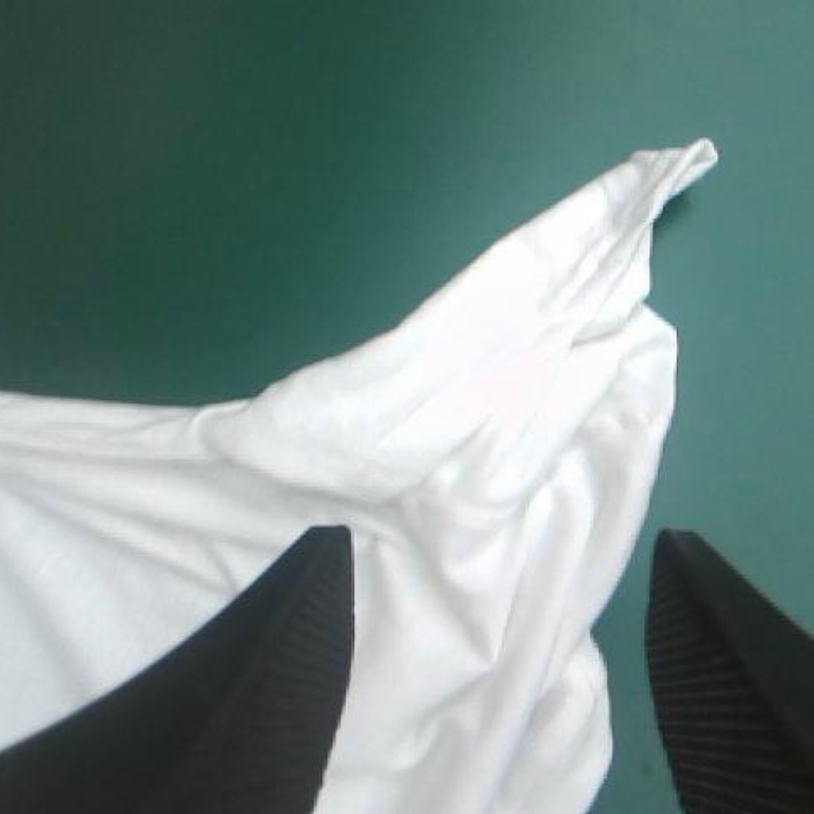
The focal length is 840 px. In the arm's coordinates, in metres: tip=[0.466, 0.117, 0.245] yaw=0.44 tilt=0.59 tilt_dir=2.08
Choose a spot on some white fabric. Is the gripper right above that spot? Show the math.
White fabric: at (480, 441)
Where the gripper would land: (513, 572)
Gap right in the picture ≈ -0.011 m
Gap up in the picture ≈ 0.043 m
Picture right, in the arm's axes = (cos(yaw), sin(yaw)) = (cos(0.44), sin(0.44)) = (0.905, 0.426)
Picture up, in the arm's axes = (-sin(yaw), cos(yaw)) = (-0.426, 0.905)
Move = gap right × picture right + gap up × picture up = -0.011 × (0.905, 0.426) + 0.043 × (-0.426, 0.905) = (-0.028, 0.034) m
New position = tip + move = (0.466, 0.117) + (-0.028, 0.034) = (0.438, 0.151) m
Length of the move = √((-0.028)² + 0.034²) = 0.044 m
Lined up (within 0.02 m)? 0.044 ≥ 0.02, so no
